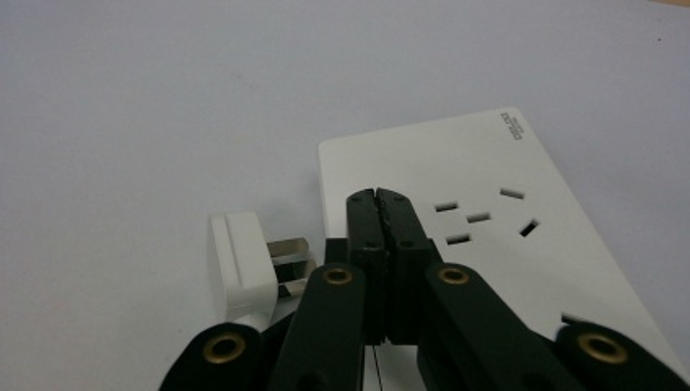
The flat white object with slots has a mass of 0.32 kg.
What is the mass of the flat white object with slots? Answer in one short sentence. Its mass is 0.32 kg.
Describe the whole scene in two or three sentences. A black gripper with its jaws closed reaches in from the bottom of the view over a pale surface. A flat white power strip with dark slots lies on the right, partly hidden by the gripper. A white plug with metal prongs lies to the left of it.
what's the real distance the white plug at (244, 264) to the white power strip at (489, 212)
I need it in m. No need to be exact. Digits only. 0.08
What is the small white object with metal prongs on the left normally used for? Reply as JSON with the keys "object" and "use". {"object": "plug", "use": "connecting an electrical device to a power socket"}
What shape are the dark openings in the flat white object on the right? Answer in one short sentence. They are short, narrow slots.
